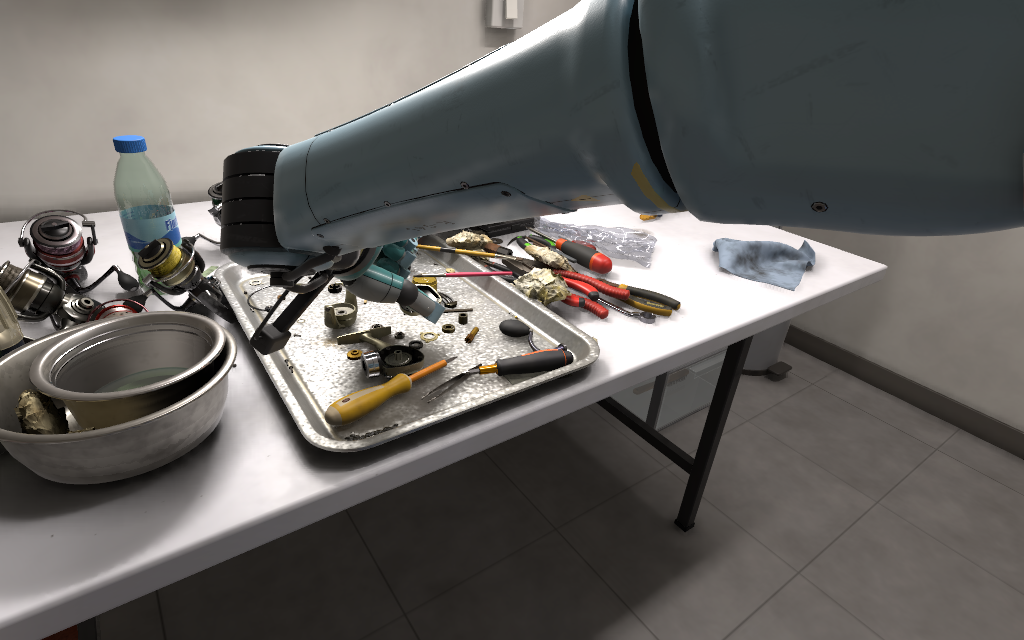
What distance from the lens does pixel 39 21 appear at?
0.829 m

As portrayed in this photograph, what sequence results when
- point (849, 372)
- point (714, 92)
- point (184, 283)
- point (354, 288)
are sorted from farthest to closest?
1. point (849, 372)
2. point (184, 283)
3. point (354, 288)
4. point (714, 92)

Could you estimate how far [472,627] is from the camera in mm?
1117

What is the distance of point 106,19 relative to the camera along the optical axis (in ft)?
2.859

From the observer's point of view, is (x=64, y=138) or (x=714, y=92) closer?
(x=714, y=92)

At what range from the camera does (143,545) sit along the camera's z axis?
15.32 inches

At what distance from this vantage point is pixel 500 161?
20.7 cm

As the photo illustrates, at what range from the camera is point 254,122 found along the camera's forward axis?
105.4cm

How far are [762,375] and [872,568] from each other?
0.803 metres

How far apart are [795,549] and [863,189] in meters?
1.458

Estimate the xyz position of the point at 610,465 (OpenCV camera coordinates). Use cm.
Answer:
(27.6, 40.7, 155.3)

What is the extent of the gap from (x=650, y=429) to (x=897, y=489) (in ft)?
2.500

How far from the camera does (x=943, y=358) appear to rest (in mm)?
1814

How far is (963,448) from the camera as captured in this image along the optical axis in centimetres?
172.4

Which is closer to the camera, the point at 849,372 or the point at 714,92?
the point at 714,92

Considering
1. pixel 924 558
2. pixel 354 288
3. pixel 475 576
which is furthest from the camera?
pixel 924 558

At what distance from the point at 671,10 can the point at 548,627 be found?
1206 mm

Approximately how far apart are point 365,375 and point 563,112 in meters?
0.446

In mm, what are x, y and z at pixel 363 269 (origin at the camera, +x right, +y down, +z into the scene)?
(-132, -45, 494)

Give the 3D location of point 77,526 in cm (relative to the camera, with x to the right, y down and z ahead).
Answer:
(-31.3, 14.9, 39.9)

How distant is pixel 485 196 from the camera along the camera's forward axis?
22.7 cm

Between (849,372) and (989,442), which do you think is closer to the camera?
(989,442)

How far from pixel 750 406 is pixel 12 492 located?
6.066 feet
